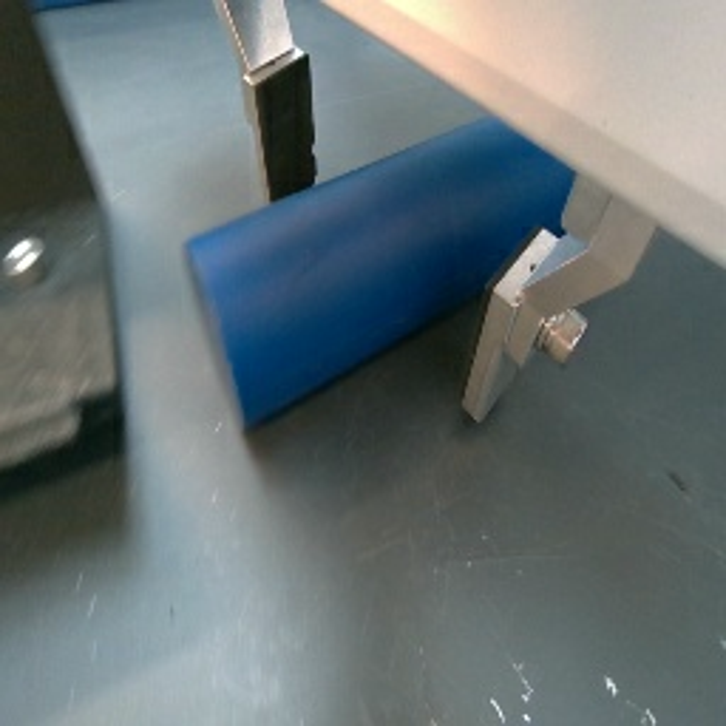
The spot at column 355, row 608 lies at roughly one hundred seven millimetres from the camera.
Measured from the camera, the spot at column 667, row 302 is one hundred sixty-one millimetres away.
Of the spot at column 49, row 341 and the spot at column 216, row 52, the one in front from the camera's view is the spot at column 49, row 341.
From the lens, the spot at column 358, row 307 is about one hundred eighteen millimetres away.
